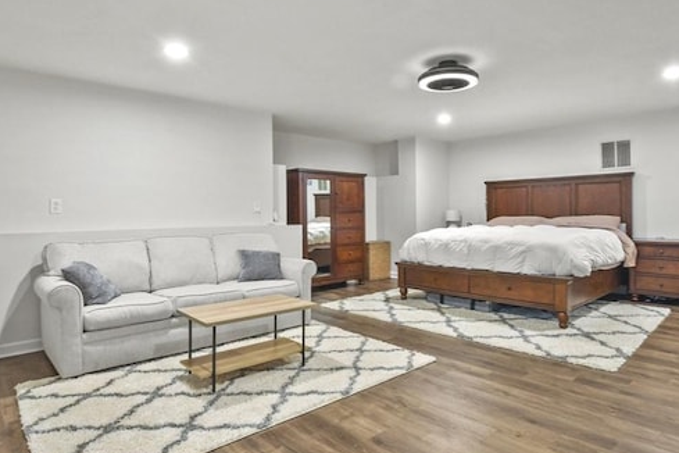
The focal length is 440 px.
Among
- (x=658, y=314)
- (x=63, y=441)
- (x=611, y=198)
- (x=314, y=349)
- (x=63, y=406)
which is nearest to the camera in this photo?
(x=63, y=441)

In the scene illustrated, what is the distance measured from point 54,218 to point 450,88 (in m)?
3.73

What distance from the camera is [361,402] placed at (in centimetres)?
266

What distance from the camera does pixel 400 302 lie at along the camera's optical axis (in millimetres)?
5412

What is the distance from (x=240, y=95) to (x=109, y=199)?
1652 millimetres

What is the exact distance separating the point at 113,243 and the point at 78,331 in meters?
1.09

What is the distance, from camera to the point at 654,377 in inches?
112

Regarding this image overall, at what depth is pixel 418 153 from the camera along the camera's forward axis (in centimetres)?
726

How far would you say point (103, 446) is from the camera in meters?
2.27

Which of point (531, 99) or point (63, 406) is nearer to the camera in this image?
point (63, 406)

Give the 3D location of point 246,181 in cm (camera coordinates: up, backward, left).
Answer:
(55, -537, 110)

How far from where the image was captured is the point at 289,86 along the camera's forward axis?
14.4 ft

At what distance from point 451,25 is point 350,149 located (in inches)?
196

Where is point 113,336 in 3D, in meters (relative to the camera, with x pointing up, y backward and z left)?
(-0.80, -3.35, 1.63)

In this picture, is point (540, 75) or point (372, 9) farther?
point (540, 75)

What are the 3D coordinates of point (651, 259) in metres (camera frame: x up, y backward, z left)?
(-0.39, -5.02, -3.77)

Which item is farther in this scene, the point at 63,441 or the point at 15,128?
the point at 15,128

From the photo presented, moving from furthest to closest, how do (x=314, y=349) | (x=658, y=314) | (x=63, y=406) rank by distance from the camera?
(x=658, y=314), (x=314, y=349), (x=63, y=406)

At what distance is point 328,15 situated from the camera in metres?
2.80

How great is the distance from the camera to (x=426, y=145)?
7.41 meters

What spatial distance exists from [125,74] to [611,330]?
501 cm

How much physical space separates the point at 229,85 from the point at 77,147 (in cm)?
150

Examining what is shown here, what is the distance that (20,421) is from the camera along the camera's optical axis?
102 inches
